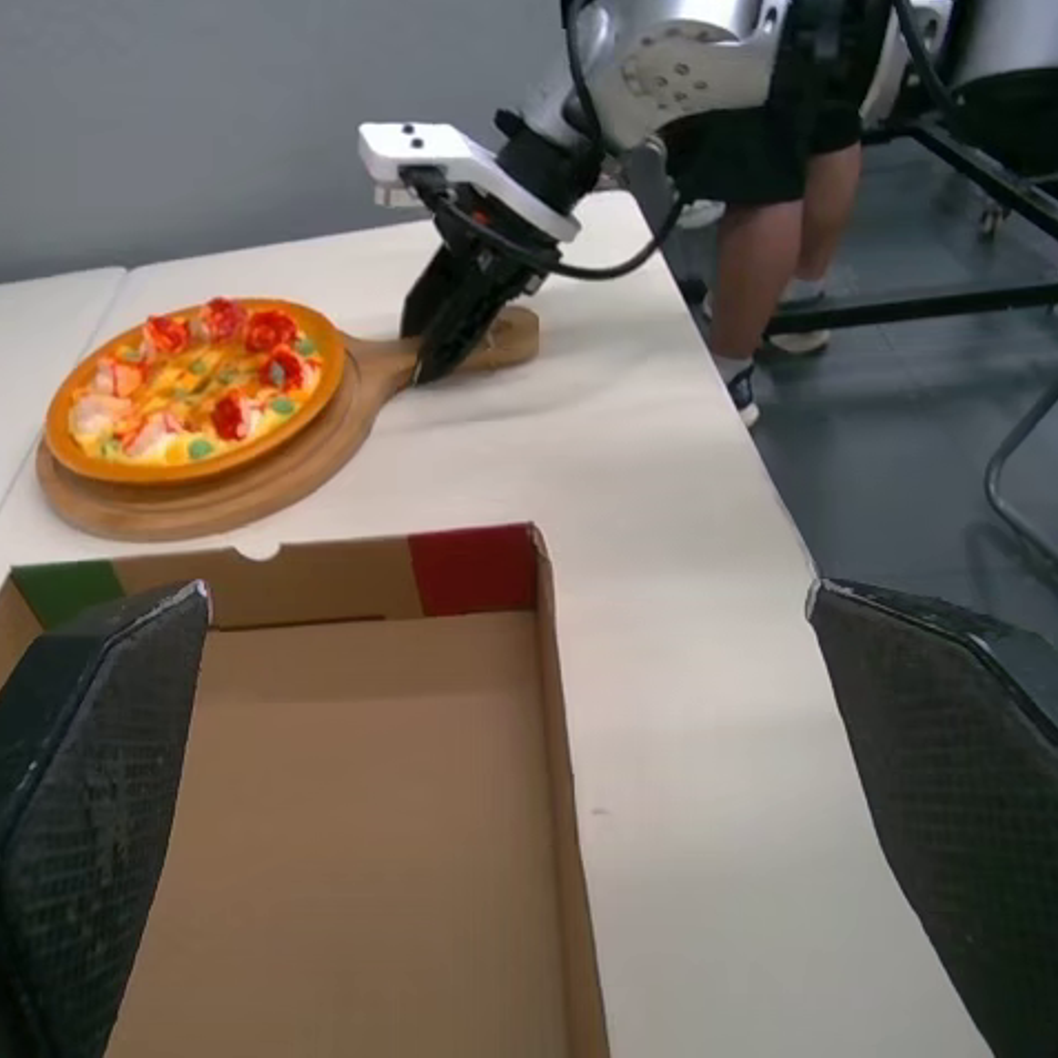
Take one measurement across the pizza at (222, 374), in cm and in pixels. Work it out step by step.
Actual size ≈ 15.0 cm
Opposite edges: (67, 431), (322, 339)
Apparent size = √((322 − 67)² + (431 − 339)²) = 271 px
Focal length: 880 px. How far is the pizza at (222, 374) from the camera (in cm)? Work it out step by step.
Depth = focal length × actual size ÷ apparent size = 880 × 15.0 ÷ 271 = 48.7 cm
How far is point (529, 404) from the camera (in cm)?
48.4
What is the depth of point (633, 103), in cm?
38.5
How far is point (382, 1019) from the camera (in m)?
0.25
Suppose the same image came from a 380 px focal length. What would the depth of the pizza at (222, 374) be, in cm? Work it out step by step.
Depth = focal length × actual size ÷ apparent size = 380 × 15.0 ÷ 271 = 21.0 cm
